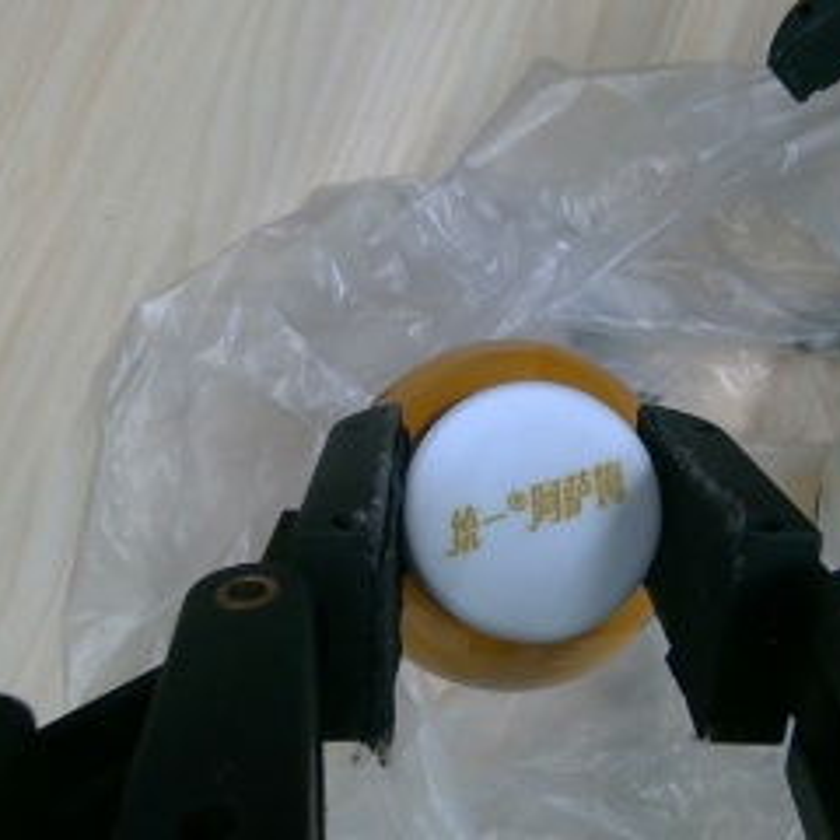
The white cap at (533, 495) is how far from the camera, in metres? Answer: 0.091 metres
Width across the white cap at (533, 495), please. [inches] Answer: 1.2 inches
